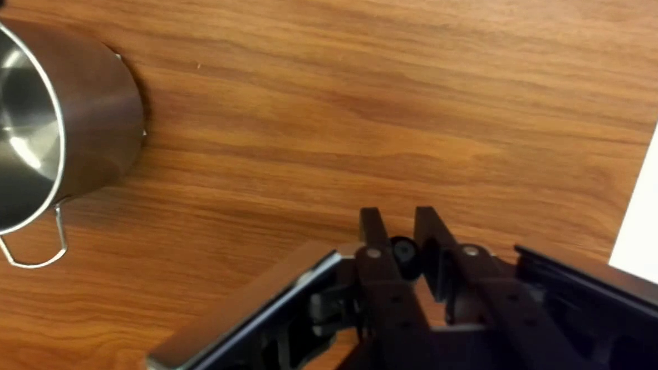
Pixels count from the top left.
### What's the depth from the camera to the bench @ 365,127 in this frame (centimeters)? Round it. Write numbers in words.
twenty-three centimetres

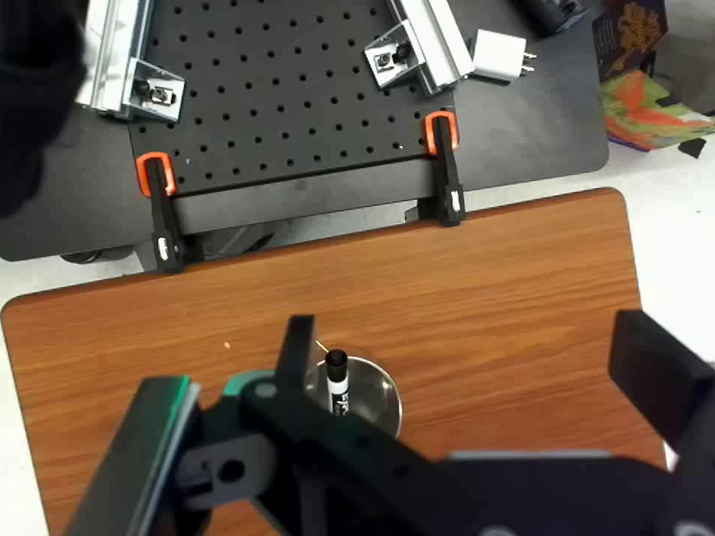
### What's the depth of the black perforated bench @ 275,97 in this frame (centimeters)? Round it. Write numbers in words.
fifty-two centimetres

